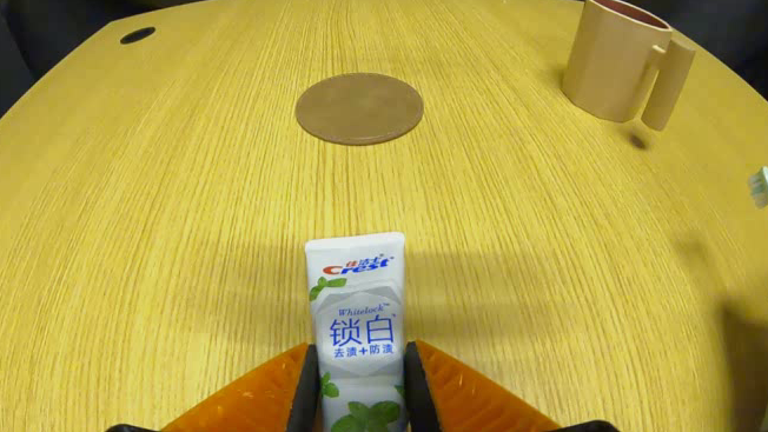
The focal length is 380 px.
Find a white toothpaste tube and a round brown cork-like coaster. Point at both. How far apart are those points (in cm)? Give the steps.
White toothpaste tube: at (355, 264), depth ~ 12.7 cm
Round brown cork-like coaster: at (361, 107), depth ~ 25.9 cm
Offset in the image plane ~ 9.8 cm
Depth offset = 25.9 - 12.7 = 13.2 cm
Straight-line distance = sqrt(offset in the image plane**2 + depth offset**2) = sqrt(9.8**2 + 13.2**2) = 16.4 cm
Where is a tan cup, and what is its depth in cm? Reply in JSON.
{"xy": [628, 48], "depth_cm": 19.8}
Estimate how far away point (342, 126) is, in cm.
24.4
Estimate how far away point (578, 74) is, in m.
0.249
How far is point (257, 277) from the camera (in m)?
0.172
